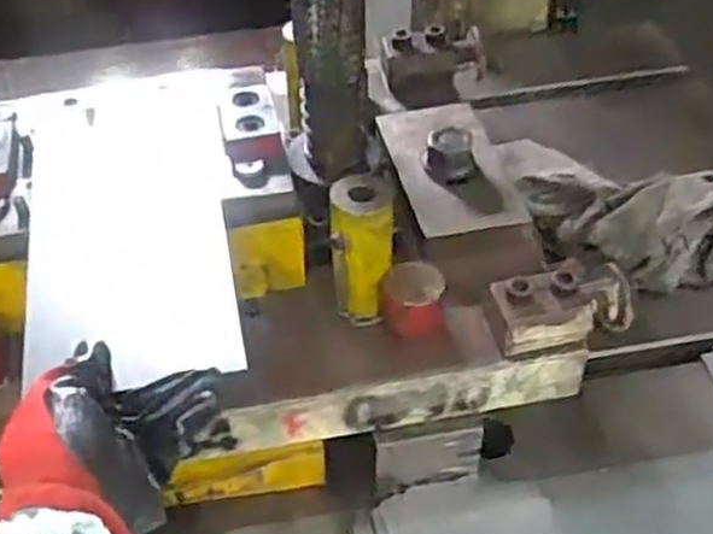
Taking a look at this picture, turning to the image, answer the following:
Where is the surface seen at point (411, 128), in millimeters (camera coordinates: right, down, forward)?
(45, -113, 745)

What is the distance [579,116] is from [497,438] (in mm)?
430

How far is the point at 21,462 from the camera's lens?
1.331 feet

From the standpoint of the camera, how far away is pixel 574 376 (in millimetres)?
621

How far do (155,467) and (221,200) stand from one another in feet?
0.637

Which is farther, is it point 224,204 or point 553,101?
point 553,101

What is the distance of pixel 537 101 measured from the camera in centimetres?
99.7

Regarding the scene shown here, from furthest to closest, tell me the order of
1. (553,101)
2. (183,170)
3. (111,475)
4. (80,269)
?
1. (553,101)
2. (183,170)
3. (80,269)
4. (111,475)

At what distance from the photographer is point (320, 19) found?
0.576 meters

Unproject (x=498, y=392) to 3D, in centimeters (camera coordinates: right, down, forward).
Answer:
(9.6, 8.5, 61.6)

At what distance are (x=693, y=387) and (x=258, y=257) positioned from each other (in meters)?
0.383

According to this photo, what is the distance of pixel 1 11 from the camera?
2.214 metres

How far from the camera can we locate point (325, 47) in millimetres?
592

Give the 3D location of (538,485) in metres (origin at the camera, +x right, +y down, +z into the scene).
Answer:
(0.132, 0.158, 0.658)

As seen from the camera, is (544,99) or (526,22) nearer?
(544,99)

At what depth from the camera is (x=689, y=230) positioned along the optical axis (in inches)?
31.52

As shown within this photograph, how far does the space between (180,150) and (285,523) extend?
0.931ft

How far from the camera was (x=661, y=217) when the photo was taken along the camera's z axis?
0.803 meters

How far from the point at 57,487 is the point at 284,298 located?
0.914 feet

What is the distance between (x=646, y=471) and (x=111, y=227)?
1.363 feet

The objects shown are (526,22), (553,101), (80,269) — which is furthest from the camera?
(526,22)

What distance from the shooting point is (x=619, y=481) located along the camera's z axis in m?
0.660

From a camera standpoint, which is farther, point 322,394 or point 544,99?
point 544,99
